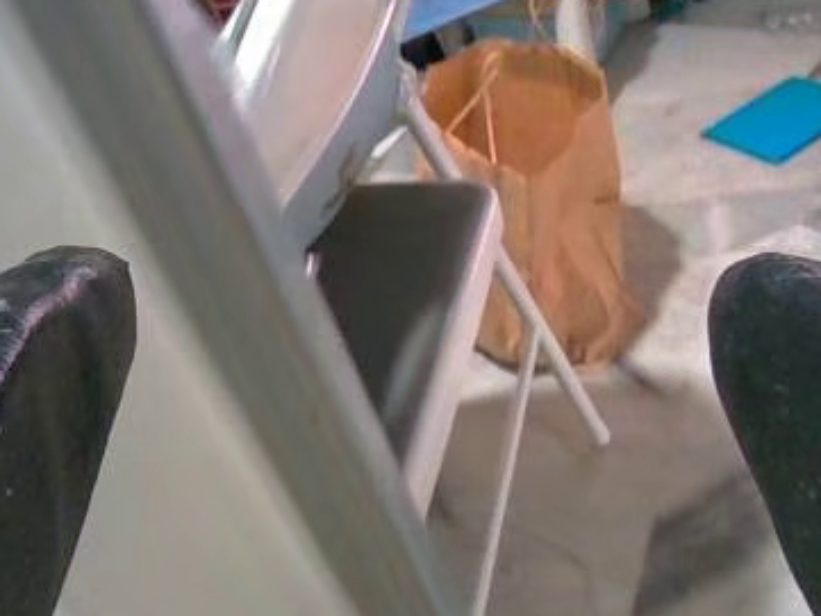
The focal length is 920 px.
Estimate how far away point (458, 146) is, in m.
0.959
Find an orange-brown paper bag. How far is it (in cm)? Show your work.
Pixel: (521, 107)
Edge pixels: (487, 41), (638, 319)
Size in pixels = √((638 - 487)² + (319 - 41)²) = 316 px
Real size ≈ 38.9 cm
Distance from the camera = focal length · real size / size in pixels = 920 · 38.9 / 316 = 113.3 cm
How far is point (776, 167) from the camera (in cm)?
128.2
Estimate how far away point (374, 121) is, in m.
0.799
